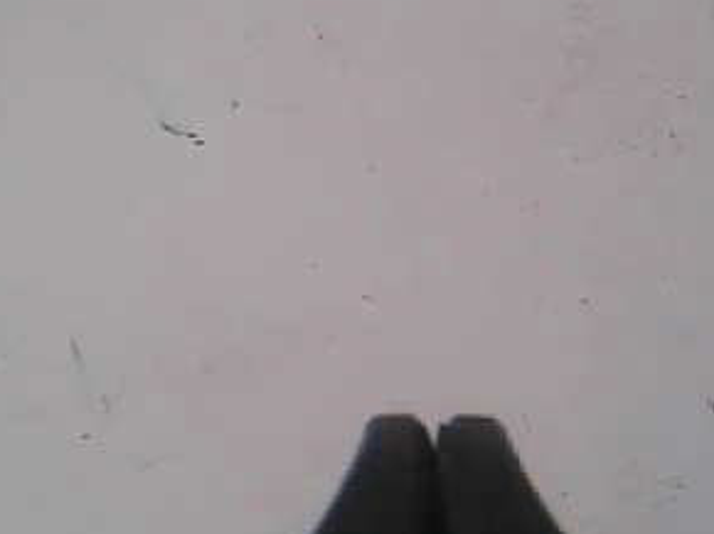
In camera coordinates, pixel 427,303 has a depth of twenty-six centimetres.
The z-distance from the camera to pixel 540,414 is twenty-five centimetres.
In terms of distance to the camera, between pixel 176,35 and pixel 151,262 the larger belongs to pixel 176,35.
Relative to the camera, pixel 454,203 sits at a depth of twenty-eight centimetres.
